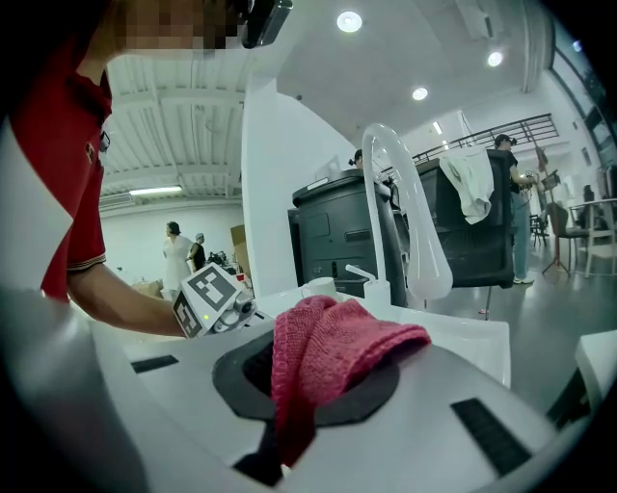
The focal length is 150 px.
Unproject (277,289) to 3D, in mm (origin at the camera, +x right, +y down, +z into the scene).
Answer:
(-203, 267, 841)

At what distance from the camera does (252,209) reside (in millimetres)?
793

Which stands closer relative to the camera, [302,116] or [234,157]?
[302,116]

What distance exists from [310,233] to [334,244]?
0.556ft

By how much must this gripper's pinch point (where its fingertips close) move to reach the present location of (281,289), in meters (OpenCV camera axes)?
(-0.170, 0.217, 0.749)

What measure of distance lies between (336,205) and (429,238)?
2.239 ft

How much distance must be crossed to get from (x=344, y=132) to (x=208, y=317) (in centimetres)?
596.0

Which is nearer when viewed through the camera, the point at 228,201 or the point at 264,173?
the point at 264,173

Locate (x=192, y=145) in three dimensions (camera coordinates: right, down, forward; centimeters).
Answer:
(-210.7, -176.4, 185.4)

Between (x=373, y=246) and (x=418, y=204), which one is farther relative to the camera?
(x=373, y=246)

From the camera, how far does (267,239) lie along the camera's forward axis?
833mm

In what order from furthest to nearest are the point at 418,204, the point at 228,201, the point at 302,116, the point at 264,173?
1. the point at 228,201
2. the point at 302,116
3. the point at 264,173
4. the point at 418,204

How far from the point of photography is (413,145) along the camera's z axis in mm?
3656

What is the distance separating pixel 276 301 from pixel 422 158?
5537 millimetres

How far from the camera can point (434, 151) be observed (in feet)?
10.443

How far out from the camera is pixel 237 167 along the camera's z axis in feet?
8.762

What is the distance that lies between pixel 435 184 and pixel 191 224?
432.0 centimetres

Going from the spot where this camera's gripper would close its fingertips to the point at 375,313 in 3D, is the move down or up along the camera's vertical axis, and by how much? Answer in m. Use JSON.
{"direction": "down", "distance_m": 0.093}

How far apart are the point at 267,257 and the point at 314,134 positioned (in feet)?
8.190

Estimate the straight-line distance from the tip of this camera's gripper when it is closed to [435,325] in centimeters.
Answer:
30.2

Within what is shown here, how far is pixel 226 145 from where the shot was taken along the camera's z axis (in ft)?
7.020

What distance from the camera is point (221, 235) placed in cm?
336.4

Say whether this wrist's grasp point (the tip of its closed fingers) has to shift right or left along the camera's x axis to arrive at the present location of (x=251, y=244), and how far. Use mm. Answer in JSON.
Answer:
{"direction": "left", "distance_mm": 336}

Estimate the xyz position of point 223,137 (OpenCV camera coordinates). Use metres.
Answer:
(-1.502, -1.847, 1.929)

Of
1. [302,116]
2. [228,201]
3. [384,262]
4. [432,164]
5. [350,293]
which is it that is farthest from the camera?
[228,201]

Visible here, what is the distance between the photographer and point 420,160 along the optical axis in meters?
3.549

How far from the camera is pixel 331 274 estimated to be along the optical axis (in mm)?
783
